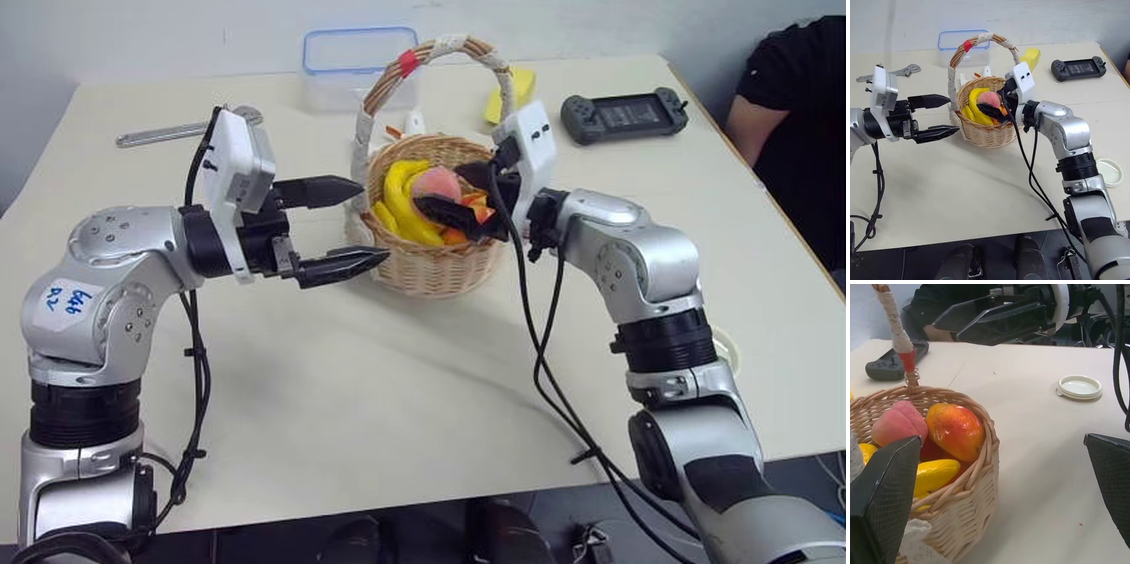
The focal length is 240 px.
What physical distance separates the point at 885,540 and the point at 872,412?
11.44 inches

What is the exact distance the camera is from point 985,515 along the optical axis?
24.7 cm

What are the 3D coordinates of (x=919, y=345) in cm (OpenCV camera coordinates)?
(-21.1, -23.5, 69.8)

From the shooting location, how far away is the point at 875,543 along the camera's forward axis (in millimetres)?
59

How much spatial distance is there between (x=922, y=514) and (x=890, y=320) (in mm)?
195

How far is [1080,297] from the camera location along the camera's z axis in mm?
222

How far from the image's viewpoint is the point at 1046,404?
0.473 metres

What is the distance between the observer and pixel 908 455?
0.281 ft

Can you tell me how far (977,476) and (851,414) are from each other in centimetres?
20.5

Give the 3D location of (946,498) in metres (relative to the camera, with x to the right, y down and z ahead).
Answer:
(-0.032, 0.055, 0.174)

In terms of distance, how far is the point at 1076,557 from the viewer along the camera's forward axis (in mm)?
241

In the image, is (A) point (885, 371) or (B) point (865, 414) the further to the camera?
(A) point (885, 371)

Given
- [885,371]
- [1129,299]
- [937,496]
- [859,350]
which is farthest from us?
[859,350]

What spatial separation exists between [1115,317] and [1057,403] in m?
0.253

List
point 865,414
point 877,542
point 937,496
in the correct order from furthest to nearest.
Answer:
point 865,414 → point 937,496 → point 877,542

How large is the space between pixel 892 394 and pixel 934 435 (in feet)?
0.316

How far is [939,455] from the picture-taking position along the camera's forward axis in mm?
289

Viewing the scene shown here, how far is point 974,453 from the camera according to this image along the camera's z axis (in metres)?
0.254

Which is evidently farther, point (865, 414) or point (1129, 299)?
point (865, 414)

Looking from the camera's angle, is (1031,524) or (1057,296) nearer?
(1057,296)

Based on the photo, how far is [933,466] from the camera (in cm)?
24.5

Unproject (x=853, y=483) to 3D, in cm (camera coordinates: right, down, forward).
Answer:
(-3.7, 1.6, 6.2)

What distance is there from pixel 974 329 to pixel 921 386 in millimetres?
176
